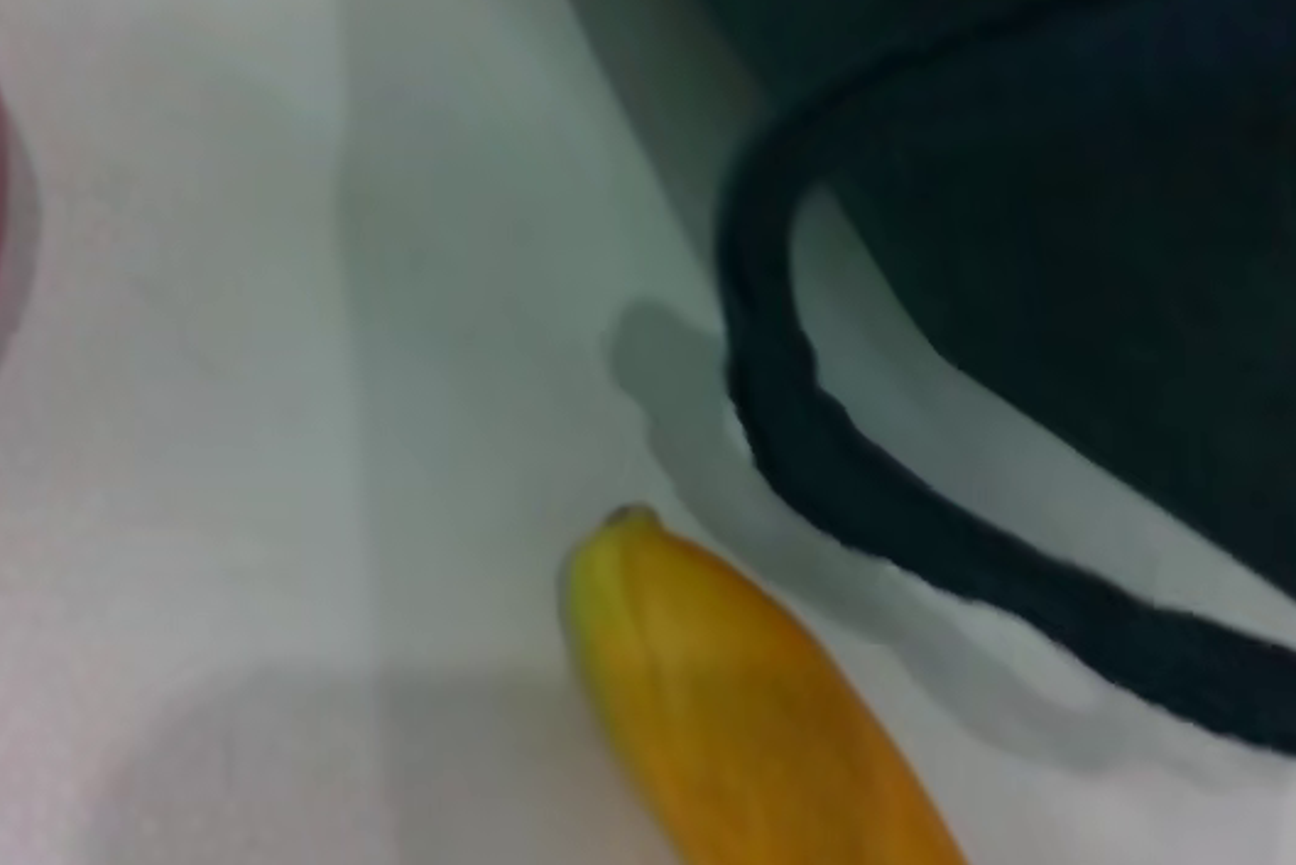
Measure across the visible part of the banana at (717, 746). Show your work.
Actual span ≈ 3.7 cm
Edges: (644, 796), (837, 666)
Span in the image = √((837 − 644)² + (796 − 666)²) = 233 px
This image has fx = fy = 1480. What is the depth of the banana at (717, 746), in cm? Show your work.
Depth = focal length × actual span ÷ span in the image = 1480 × 3.7 ÷ 233 = 23.5 cm
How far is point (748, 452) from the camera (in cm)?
26.6
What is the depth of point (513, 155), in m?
0.252
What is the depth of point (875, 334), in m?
0.277
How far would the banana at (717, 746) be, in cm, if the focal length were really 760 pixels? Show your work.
Depth = focal length × actual span ÷ span in the image = 760 × 3.7 ÷ 233 = 12.1 cm
